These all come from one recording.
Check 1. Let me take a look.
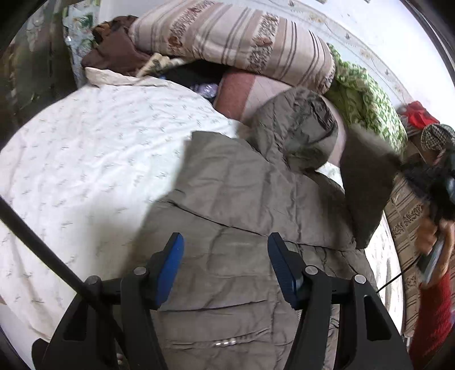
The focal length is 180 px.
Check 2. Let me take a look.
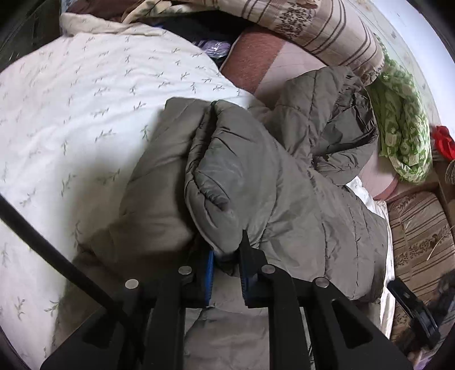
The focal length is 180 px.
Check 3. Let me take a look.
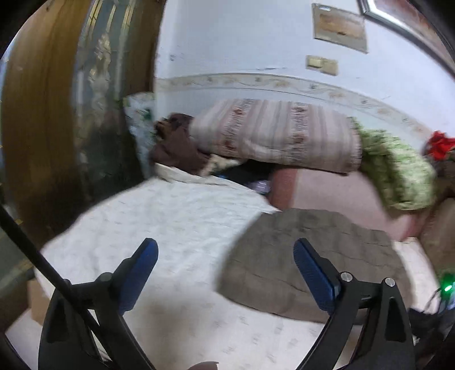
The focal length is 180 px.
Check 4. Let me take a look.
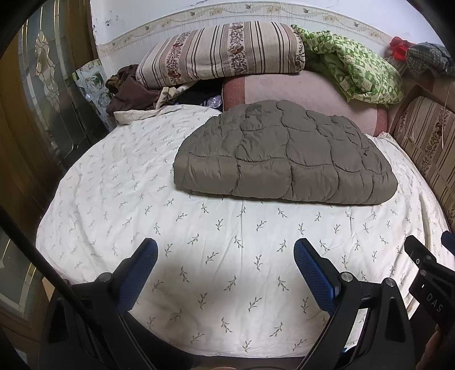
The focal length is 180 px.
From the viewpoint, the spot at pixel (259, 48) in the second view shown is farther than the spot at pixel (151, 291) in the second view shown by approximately ten inches.
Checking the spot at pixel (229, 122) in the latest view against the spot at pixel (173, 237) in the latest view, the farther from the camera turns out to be the spot at pixel (229, 122) in the latest view.
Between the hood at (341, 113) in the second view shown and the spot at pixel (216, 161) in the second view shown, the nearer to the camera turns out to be the spot at pixel (216, 161) in the second view shown.
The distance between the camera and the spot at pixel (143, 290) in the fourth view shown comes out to nine inches.
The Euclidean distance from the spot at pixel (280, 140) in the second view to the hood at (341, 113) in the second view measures nine inches.
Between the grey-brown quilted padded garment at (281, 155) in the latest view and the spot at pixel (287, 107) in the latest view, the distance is eight inches.
